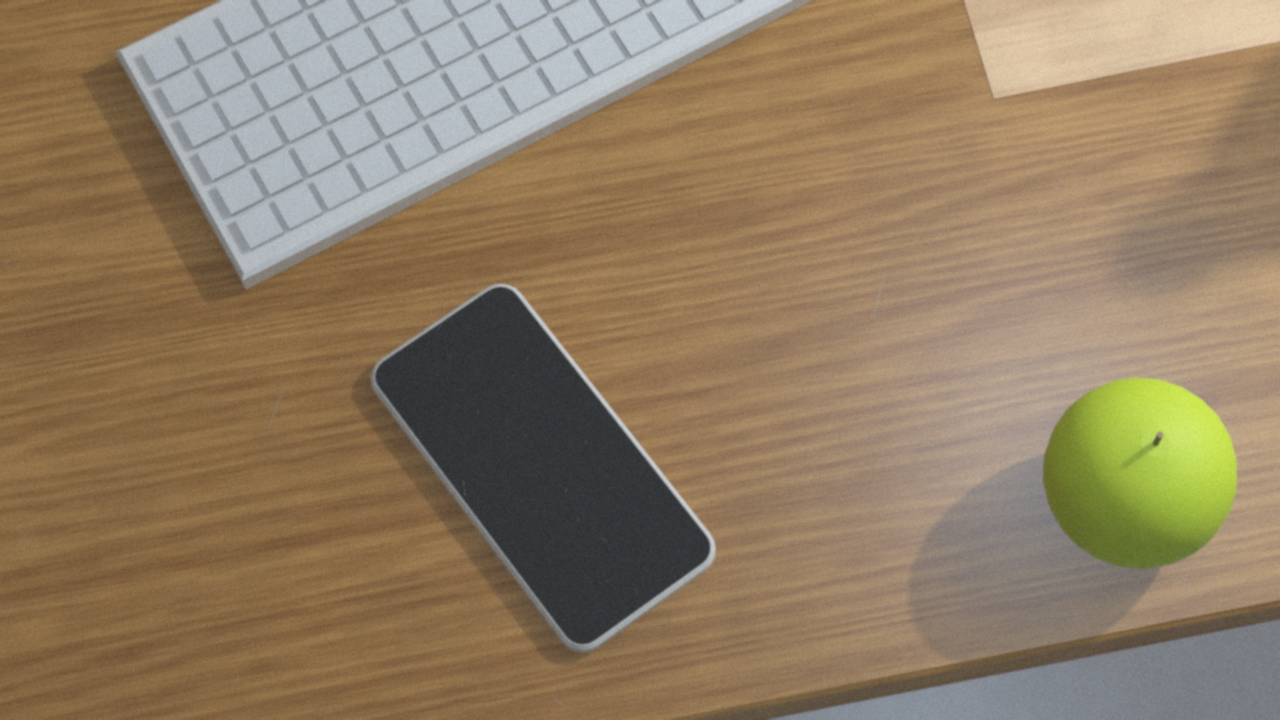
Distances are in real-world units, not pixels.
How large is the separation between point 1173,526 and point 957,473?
10.6 cm

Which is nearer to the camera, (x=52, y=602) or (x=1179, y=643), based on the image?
(x=52, y=602)

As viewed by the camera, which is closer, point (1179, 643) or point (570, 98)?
point (570, 98)

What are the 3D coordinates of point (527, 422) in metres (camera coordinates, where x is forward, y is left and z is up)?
(1.037, 0.048, -0.027)

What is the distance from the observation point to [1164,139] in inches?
43.03

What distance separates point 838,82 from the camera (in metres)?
1.105

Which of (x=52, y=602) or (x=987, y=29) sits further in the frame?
(x=987, y=29)

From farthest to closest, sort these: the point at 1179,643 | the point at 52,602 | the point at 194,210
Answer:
the point at 1179,643, the point at 194,210, the point at 52,602

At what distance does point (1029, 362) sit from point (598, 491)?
19.5 centimetres

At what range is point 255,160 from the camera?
1077 millimetres

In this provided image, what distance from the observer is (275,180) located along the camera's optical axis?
42.18 inches

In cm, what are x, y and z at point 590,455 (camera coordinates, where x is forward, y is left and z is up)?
(103.2, 2.1, -4.0)

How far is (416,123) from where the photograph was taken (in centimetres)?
108.4

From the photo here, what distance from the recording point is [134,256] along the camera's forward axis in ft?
3.534

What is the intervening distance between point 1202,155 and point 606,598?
33.6cm

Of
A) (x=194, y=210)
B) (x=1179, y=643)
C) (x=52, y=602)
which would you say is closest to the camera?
(x=52, y=602)

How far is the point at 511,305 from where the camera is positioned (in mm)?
1058

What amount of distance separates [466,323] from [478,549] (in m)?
0.100

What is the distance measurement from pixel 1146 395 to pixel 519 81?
0.312 meters

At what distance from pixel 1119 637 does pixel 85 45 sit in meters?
0.532

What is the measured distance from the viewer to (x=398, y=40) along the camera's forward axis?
109.7 centimetres

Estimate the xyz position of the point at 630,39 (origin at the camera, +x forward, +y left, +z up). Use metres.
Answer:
(1.095, 0.004, 0.144)

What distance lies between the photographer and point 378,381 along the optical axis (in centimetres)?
104.5
